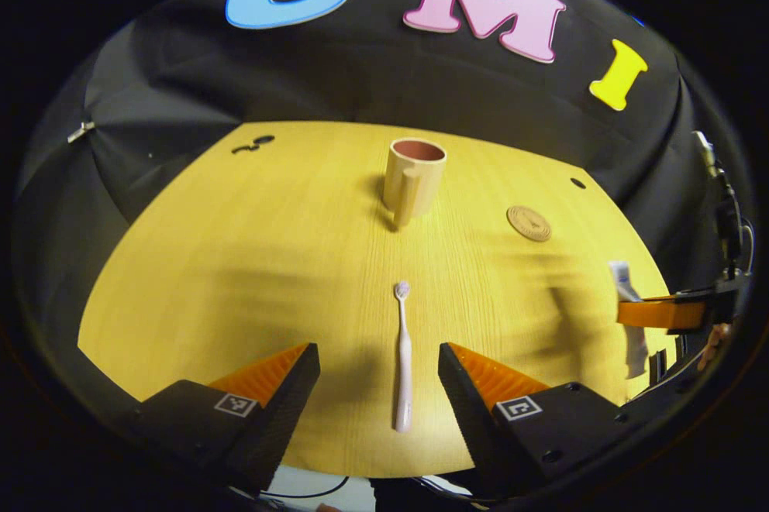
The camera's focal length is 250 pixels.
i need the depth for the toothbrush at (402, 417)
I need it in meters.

about 0.161 meters

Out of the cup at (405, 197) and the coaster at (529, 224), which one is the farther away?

the coaster

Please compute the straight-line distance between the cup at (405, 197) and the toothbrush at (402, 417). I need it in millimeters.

about 264 millimeters

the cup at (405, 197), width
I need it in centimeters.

about 7.1 centimeters

